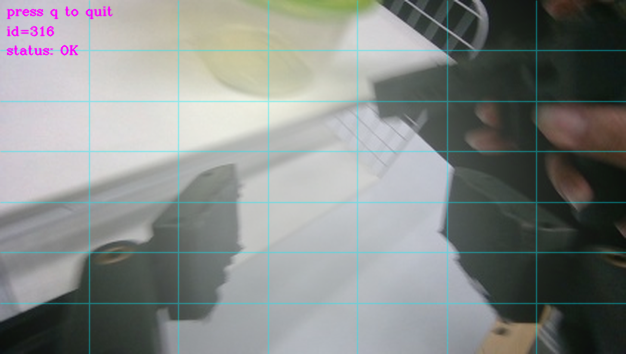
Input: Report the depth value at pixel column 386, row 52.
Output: Its depth is about 284 mm.
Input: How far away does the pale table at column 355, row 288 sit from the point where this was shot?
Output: Roughly 351 mm.
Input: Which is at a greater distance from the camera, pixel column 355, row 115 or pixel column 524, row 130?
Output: The farther one is pixel column 355, row 115.
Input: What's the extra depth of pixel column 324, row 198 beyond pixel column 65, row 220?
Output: That's about 117 mm.
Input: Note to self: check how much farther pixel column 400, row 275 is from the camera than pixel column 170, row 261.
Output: Depth difference is 312 mm.
